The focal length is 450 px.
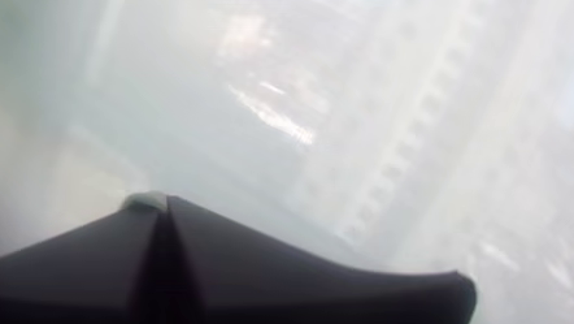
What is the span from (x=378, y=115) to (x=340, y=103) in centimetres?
5.5

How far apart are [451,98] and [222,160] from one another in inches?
13.76

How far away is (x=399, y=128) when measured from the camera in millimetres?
603

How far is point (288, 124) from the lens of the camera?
639 mm

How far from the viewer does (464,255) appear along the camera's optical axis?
636 millimetres

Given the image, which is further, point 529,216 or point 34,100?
point 34,100

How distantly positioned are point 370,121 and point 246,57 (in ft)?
0.652

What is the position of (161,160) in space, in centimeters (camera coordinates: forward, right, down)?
(70.9, -20.3, -0.1)

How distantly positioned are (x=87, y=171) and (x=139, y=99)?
0.184m

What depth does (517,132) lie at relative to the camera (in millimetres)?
558

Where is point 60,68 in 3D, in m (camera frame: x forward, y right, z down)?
(0.706, -0.399, -0.162)

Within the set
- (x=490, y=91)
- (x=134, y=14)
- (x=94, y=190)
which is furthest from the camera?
(x=94, y=190)

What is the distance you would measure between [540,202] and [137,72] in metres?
0.658

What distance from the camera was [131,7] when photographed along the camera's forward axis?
0.643 metres

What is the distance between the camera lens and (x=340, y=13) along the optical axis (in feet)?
1.886

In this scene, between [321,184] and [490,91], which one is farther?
[321,184]

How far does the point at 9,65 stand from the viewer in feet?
2.404

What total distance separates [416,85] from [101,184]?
1.809 feet

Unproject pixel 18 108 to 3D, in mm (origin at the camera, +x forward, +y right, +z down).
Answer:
(756, -520, -94)

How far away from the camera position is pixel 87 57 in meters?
0.687

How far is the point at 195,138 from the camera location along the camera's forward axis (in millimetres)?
681

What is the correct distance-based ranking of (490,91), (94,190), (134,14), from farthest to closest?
(94,190)
(134,14)
(490,91)
